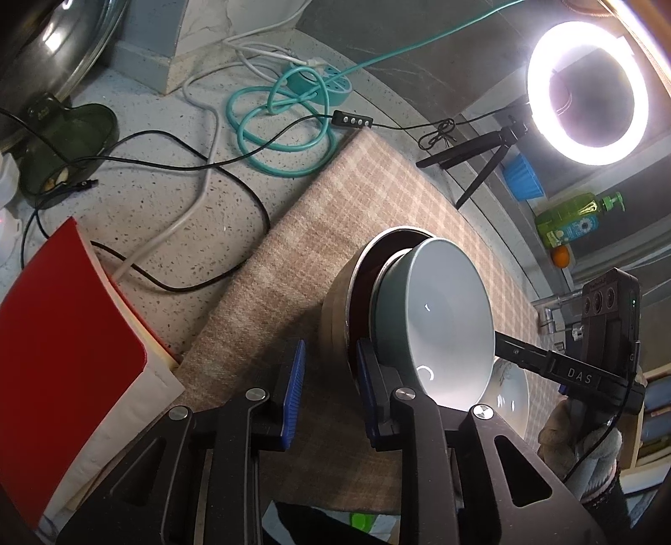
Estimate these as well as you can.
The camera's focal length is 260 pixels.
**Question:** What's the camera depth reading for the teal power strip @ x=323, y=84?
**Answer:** 25.7 centimeters.

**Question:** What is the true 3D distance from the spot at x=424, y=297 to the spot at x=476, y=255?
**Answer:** 26.4 centimeters.

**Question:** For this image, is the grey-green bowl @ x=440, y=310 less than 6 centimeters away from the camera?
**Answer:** Nope.

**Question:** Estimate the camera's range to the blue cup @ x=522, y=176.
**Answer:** 40.7 centimeters.

